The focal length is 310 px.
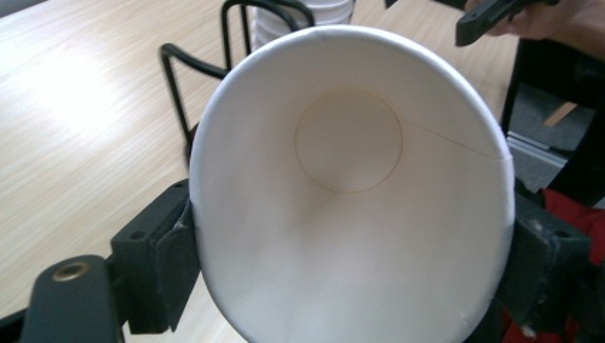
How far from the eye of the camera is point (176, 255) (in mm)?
72

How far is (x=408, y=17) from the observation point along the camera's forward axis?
1.627ft

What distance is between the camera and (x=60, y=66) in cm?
34.8

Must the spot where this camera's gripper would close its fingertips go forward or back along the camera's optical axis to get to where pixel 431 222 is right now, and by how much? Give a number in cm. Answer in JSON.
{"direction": "back", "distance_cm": 2.0}

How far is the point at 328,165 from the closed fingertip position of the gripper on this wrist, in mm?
22

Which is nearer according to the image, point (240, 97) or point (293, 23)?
point (240, 97)

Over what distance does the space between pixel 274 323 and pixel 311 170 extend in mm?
66

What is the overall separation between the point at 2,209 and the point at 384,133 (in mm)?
306

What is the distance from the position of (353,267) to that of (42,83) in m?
0.394

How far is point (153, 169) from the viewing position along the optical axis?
11.17 inches

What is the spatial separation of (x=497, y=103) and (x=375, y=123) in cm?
36.2

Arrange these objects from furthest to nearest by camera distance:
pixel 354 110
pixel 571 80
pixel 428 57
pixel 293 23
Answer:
1. pixel 571 80
2. pixel 293 23
3. pixel 354 110
4. pixel 428 57

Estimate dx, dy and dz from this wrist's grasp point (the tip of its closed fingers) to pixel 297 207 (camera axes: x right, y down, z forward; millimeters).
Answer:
(-12, 7, 8)

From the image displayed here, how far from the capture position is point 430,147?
0.095 meters

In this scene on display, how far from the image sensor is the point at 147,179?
0.910 ft

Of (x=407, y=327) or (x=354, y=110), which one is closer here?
(x=407, y=327)

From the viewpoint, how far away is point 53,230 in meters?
0.244

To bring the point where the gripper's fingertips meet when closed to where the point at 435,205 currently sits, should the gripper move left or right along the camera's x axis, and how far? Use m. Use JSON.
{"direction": "right", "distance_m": 0.031}

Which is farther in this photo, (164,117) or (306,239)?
(164,117)

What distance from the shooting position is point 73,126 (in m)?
0.302

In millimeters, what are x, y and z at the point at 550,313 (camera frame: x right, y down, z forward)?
(52, 30, 64)

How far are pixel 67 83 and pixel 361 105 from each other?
14.16 inches

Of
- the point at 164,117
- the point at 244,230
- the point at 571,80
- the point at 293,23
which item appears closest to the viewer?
the point at 244,230

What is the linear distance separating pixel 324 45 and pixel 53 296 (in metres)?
0.075

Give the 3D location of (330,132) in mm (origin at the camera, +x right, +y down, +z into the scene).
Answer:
(11, -16, 126)

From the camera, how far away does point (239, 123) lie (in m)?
0.086

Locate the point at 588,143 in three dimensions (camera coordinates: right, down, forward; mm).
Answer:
(407, -40, 438)
